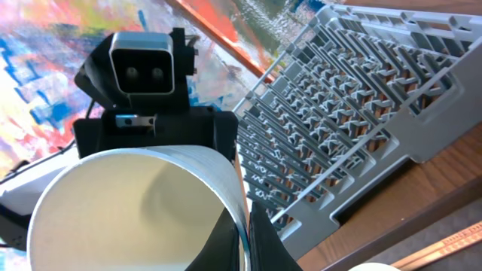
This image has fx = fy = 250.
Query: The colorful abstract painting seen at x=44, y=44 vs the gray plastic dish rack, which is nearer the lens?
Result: The gray plastic dish rack
